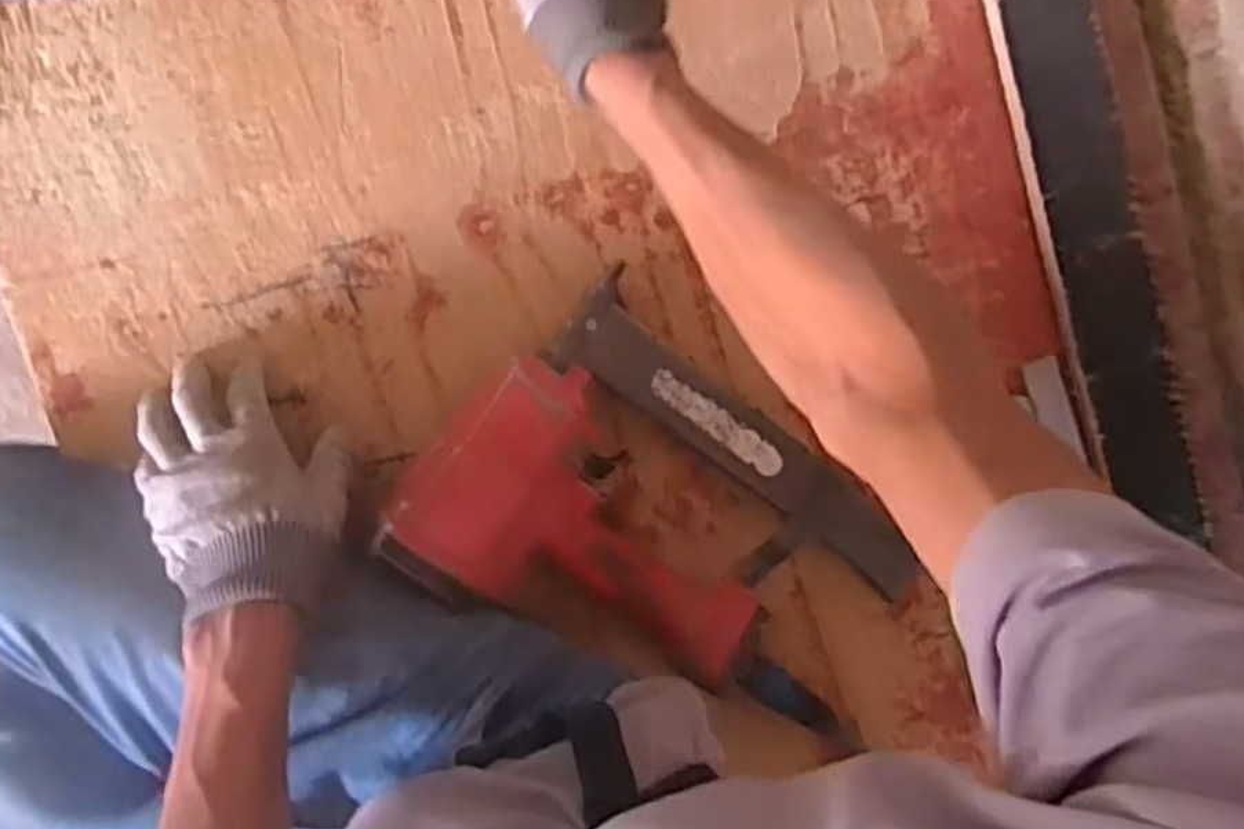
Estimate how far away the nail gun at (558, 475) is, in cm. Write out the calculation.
Edge pixels: (477, 393), (852, 744)
True size ≈ 33.8 cm
Size in the image = √((852 - 477)² + (744 - 393)²) = 514 px
Focal length ≈ 980 px
Distance = focal length × true size / size in the image = 980 × 33.8 / 514 = 64.4 cm
